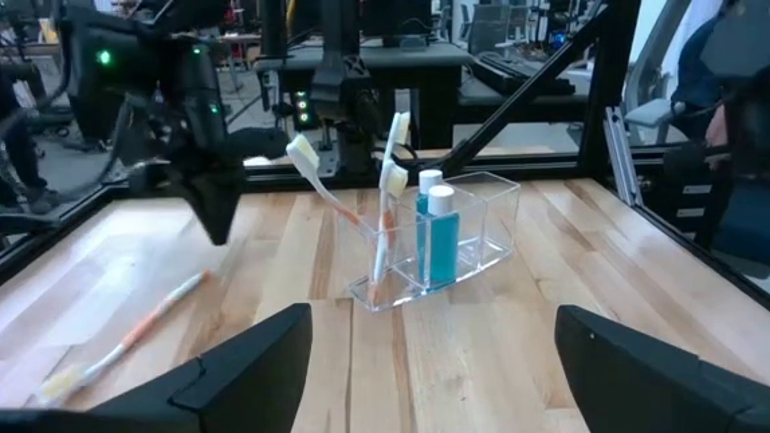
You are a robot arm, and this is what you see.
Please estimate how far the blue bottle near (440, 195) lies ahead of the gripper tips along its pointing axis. 280 millimetres
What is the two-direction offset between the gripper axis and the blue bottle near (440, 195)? 28 millimetres to the right; 34 millimetres down
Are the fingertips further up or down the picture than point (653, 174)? down
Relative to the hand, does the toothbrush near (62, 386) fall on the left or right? left
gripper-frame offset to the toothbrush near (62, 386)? 253 millimetres to the left; 148 millimetres down; 161 millimetres forward
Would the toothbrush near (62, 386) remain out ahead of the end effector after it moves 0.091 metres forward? yes
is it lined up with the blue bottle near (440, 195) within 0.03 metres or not no
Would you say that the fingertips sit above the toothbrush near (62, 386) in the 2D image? yes
